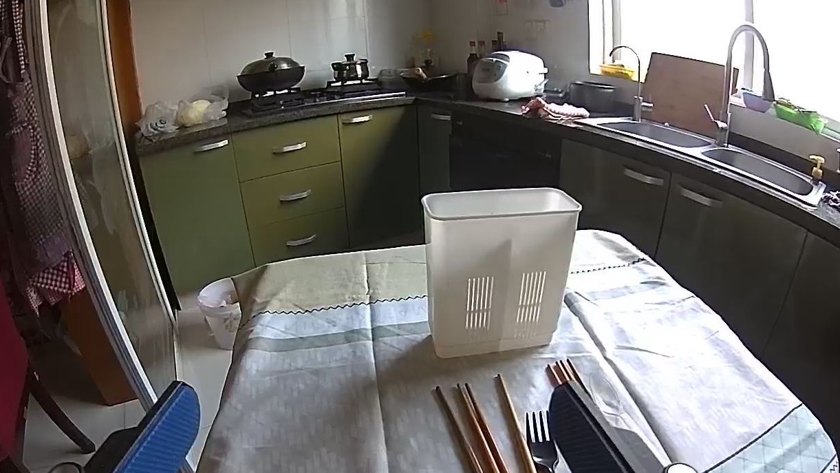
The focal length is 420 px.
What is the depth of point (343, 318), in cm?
50.9
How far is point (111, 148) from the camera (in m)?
1.147
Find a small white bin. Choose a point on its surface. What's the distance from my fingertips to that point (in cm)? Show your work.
Where the fingertips would meet: at (372, 379), depth ~ 13.1 cm
Small white bin: at (497, 248), depth ~ 36.7 cm
Forward = object depth - fingertip depth = 36.7 - 13.1 = 23.6 cm
Right of the fingertips ~ 11.1 cm
Down from the fingertips ~ -5.3 cm
Total distance = sqrt(forward**2 + right**2 + down**2) = sqrt(23.6**2 + 11.1**2 + (-5.3)**2) = 26.6 cm
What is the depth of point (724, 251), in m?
0.766
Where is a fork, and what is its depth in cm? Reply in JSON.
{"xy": [539, 456], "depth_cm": 30.7}
